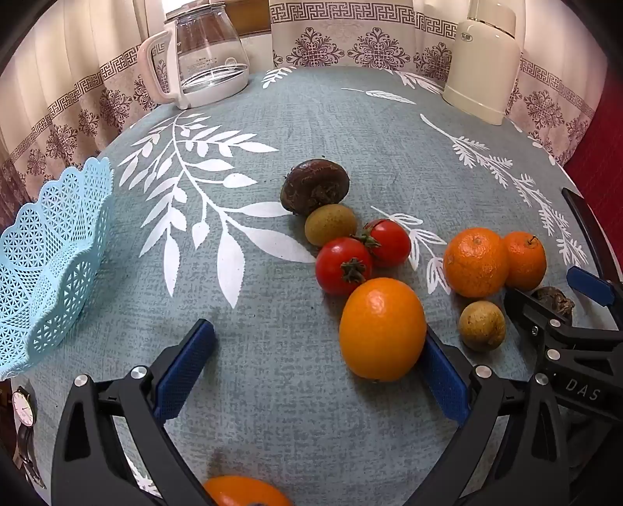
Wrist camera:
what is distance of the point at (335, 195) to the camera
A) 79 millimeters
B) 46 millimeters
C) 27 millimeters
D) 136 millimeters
D)
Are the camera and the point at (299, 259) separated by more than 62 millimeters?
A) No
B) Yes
B)
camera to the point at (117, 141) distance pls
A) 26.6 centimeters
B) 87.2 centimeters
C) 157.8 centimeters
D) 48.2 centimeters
A)
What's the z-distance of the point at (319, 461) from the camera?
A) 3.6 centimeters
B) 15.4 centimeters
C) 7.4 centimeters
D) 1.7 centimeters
C)
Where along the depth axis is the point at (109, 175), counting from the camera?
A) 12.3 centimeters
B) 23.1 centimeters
A)
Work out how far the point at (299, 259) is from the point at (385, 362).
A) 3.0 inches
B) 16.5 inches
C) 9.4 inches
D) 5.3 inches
A)
